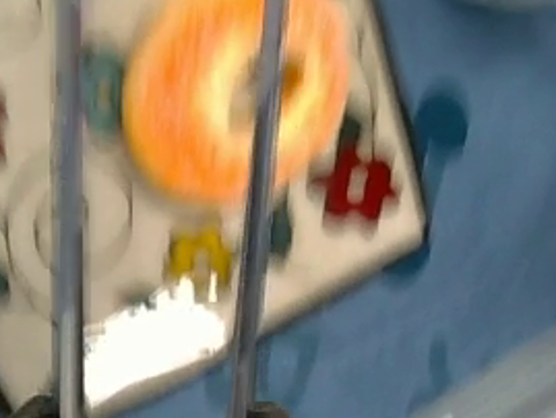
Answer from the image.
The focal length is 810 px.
The camera sees point [402, 127] at a depth of 379 mm.
Between point [141, 32] and point [546, 265], the one lying at greater depth is point [546, 265].
Seen from the camera, of point [100, 299] and point [499, 350] the further one is point [499, 350].
From the look of it, point [538, 294] is 452 mm from the camera.
The Euclidean distance from point [141, 32] to point [402, 127] measures 125 mm.
In this image, the depth of point [468, 309] is roughly 429 mm.
